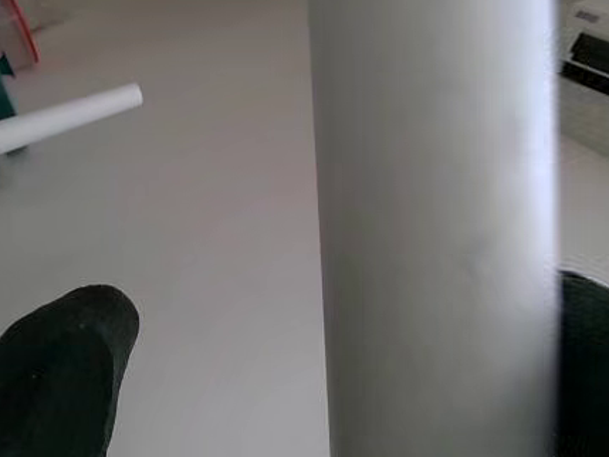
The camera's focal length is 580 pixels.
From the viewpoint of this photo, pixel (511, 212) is 2.7 inches away.
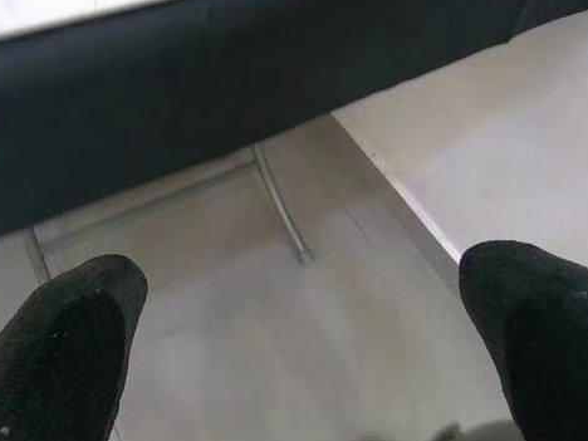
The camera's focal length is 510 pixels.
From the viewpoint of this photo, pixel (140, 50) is 9.0 inches away.
